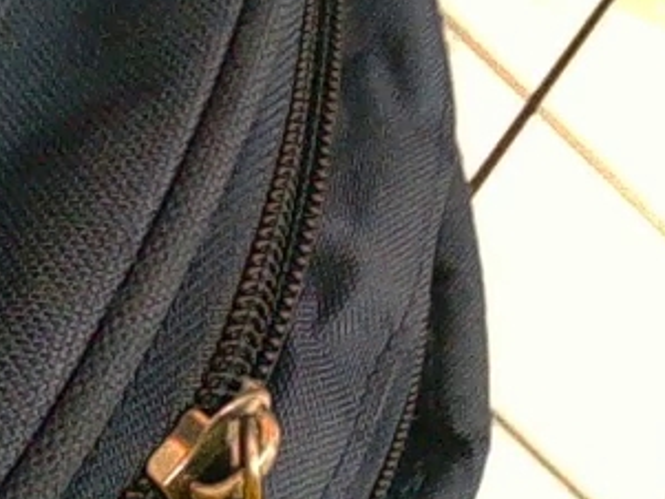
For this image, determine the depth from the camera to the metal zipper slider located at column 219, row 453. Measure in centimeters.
It's about 8.6 centimeters away.
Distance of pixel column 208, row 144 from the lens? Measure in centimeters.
Roughly 9.1 centimeters.
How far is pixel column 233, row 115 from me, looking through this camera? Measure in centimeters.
That's 9.3 centimeters.
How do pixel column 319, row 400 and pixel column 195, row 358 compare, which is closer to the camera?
Pixel column 195, row 358 sits closer.
